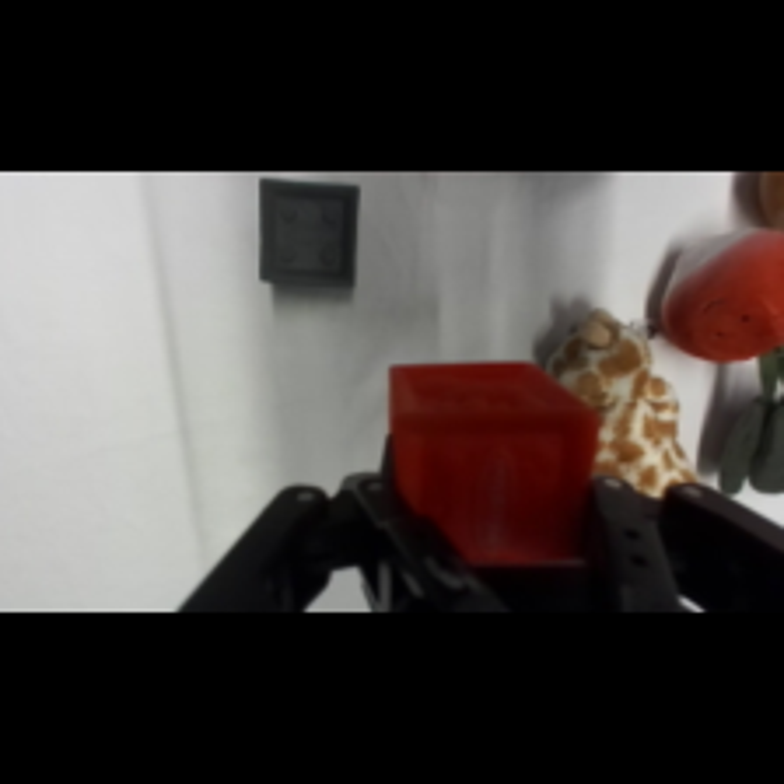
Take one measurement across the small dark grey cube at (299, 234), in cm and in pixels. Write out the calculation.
Actual size ≈ 5.4 cm
Edges: (260, 234), (355, 234)
Size in pixels = 355 - 260 = 95 px
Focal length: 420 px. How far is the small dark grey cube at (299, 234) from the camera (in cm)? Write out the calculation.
Distance from the camera = focal length * actual size / size in pixels = 420 * 5.4 / 95 = 23.9 cm
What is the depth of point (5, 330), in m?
0.291
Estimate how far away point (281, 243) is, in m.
0.243
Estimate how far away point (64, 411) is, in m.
0.306
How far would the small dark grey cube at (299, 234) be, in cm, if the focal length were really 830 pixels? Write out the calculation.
Distance from the camera = focal length * actual size / size in pixels = 830 * 5.4 / 95 = 47.2 cm
